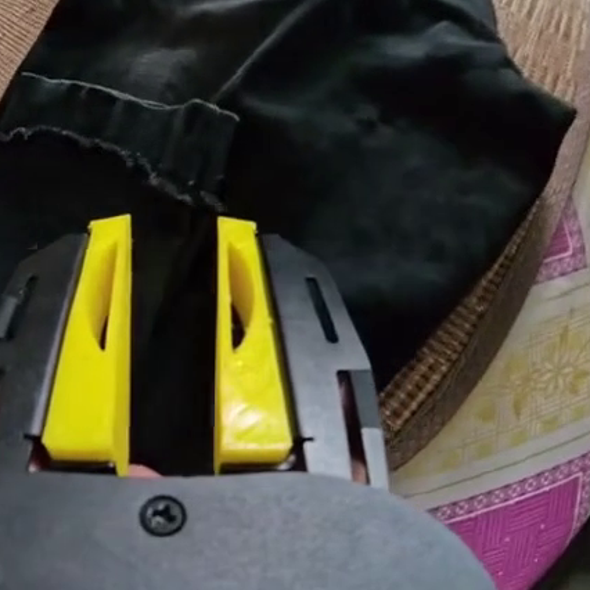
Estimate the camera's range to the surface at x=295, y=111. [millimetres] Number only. 247
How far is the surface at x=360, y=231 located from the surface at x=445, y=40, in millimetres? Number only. 162
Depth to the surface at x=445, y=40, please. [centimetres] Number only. 24.6
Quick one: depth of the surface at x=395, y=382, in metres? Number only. 0.246
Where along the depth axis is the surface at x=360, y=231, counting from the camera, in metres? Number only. 0.234
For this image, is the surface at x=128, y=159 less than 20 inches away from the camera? Yep
